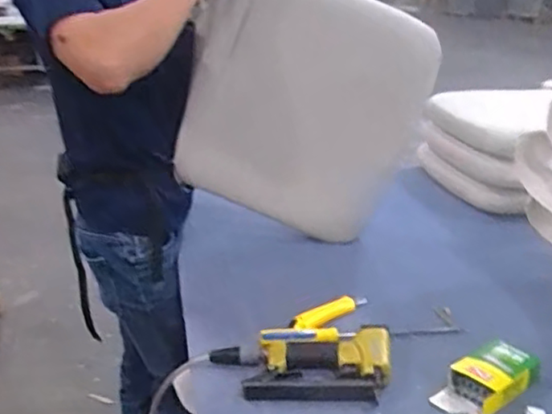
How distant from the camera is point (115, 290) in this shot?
4.305ft

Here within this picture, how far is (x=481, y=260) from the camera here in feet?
4.001

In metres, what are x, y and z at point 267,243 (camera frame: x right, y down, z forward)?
(-0.018, 0.077, 1.332)

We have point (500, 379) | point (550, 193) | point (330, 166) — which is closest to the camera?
point (500, 379)

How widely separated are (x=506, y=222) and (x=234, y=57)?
702 mm

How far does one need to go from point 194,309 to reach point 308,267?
25.1 cm

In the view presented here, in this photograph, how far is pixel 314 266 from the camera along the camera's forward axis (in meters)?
1.315

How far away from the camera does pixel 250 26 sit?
1169 mm

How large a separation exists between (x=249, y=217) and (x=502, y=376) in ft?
2.244

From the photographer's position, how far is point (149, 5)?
1.000m

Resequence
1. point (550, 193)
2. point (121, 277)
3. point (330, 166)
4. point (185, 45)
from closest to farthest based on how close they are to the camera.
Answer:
point (550, 193) → point (185, 45) → point (121, 277) → point (330, 166)

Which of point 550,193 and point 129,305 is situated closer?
point 550,193

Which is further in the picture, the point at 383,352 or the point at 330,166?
the point at 330,166

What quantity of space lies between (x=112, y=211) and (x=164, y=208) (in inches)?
4.16

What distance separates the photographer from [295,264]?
1.320m

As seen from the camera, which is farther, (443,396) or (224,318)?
(224,318)

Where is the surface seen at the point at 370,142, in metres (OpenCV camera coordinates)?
(0.213, -0.144, 1.416)

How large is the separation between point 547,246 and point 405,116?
41.5 cm

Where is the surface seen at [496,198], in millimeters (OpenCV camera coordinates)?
(505, -21, 1405)

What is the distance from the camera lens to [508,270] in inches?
46.61

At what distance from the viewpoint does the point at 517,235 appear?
133.4 centimetres

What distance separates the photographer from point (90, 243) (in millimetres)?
1281

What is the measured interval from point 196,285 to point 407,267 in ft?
1.434
